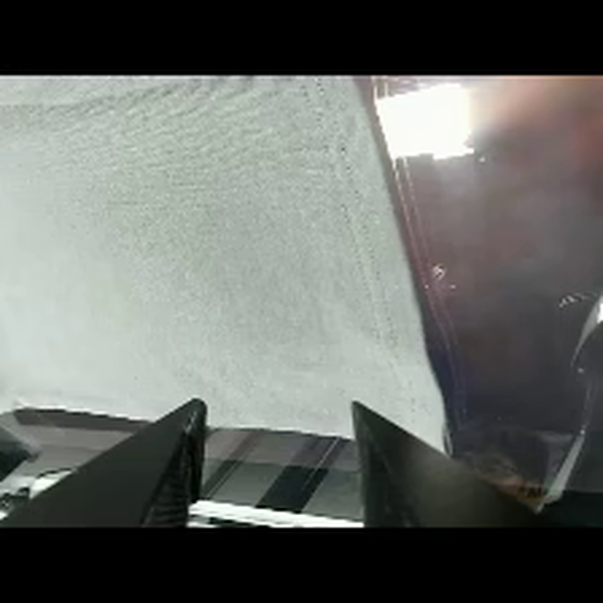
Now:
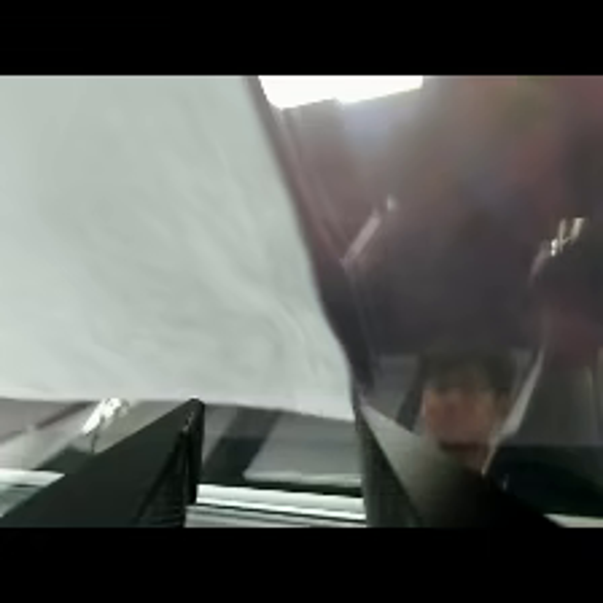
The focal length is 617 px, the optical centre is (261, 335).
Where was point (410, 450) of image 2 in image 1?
on the gripper
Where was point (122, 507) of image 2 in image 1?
on the gripper
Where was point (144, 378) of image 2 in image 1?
[255, 410]
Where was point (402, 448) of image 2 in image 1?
on the gripper
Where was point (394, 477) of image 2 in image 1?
on the gripper
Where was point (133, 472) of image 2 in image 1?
on the gripper
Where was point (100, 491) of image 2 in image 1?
on the gripper
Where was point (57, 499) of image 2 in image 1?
on the gripper
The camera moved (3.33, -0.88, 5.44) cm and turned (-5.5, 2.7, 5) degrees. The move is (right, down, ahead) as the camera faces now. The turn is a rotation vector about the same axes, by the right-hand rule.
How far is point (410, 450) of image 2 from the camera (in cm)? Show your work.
Same point in image 1: it moves with the camera, so can't triangulate
Depth ≈ 13.0 cm
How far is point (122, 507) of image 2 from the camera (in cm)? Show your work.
Same point in image 1: it moves with the camera, so can't triangulate
Depth ≈ 10.6 cm
